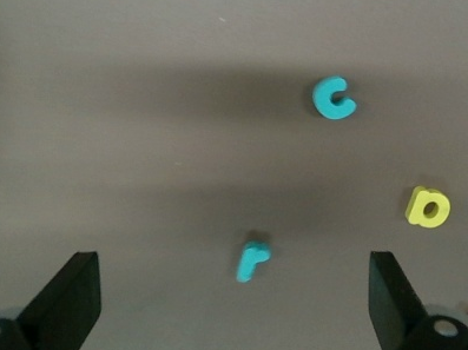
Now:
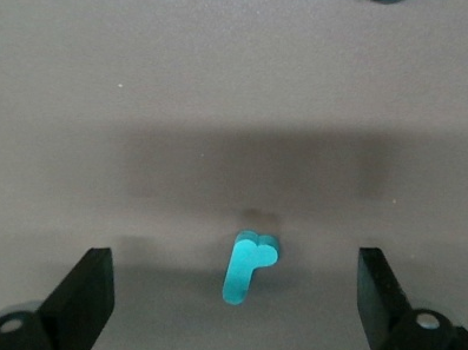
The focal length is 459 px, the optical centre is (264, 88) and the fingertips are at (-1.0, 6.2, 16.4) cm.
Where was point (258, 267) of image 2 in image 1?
[258, 262]
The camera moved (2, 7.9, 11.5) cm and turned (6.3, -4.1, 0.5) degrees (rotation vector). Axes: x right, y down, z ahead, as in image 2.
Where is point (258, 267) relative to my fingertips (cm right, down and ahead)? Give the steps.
Match in image 1: (258, 262)
Lens distortion: small
Corrected for the turn = (258, 262) rotated by (-6.3, 4.1, -0.5) degrees = (293, 323)
Disparity in y = 323 - 267 = 56 px
Pixels from centre = 323 - 88 = 235 px
Depth = (focal length * move down - pixels from centre * move ahead) / disparity = (459 * 7.9 - 235 * 11.5) / 56 = (3626.1 - 2702.5) / 56 = 923.6 / 56 = 16.5 cm
Right of the camera = (x - centre x) * depth / focal length = (258 - 264) * 16.5 / 459 = -0.2 cm
Down from the camera = (y - centre y) * depth / focal length = (267 - 88) * 16.5 / 459 = 6.4 cm
From the fingertips = (right, down, depth) - fingertips = (-0.2, 6.4, 16.5) - (-1.0, 6.2, 16.4) = (0.8, 0.2, 0.1) cm
Between the fingers? yes
